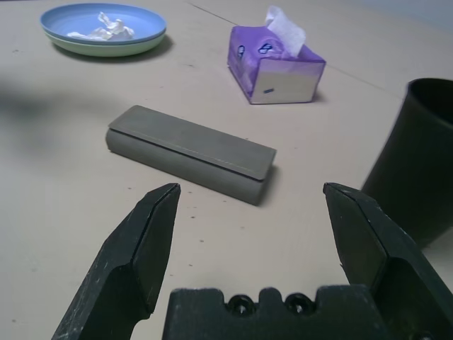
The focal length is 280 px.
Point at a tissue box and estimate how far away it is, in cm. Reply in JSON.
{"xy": [271, 77], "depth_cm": 34.8}
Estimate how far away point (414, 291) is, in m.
0.072
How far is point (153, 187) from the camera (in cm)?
24.0
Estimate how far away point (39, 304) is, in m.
0.161
